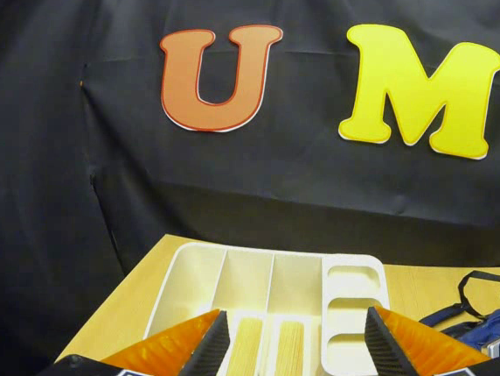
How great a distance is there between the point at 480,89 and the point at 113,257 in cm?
117.6

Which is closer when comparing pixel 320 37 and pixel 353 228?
pixel 320 37

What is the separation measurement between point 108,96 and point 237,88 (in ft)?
1.131

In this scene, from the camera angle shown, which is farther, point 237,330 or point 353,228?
point 353,228

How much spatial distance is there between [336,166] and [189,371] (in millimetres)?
529

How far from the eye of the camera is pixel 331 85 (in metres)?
0.500

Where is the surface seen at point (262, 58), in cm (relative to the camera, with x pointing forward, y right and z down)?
(51.6, 1.6, -30.2)

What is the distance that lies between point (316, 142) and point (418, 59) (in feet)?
0.958

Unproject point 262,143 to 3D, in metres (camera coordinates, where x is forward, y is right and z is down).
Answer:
(0.588, 0.025, -0.108)

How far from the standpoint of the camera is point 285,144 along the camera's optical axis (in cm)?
57.3

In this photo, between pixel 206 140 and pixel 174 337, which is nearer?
pixel 174 337

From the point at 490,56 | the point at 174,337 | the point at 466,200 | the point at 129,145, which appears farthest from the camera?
the point at 129,145

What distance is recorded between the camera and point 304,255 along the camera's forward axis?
1.316 ft

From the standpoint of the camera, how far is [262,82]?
0.536 m

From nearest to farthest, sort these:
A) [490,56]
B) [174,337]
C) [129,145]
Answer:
1. [174,337]
2. [490,56]
3. [129,145]

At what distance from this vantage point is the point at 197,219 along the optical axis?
733 millimetres

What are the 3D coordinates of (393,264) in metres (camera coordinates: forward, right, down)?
(0.602, 0.352, 0.220)

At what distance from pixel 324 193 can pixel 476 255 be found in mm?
450

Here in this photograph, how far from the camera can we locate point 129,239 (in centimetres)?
85.9

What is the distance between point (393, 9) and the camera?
39.3cm

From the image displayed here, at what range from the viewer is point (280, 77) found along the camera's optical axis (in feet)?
1.719

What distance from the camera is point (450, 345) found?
73mm

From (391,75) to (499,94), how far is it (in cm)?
25.7
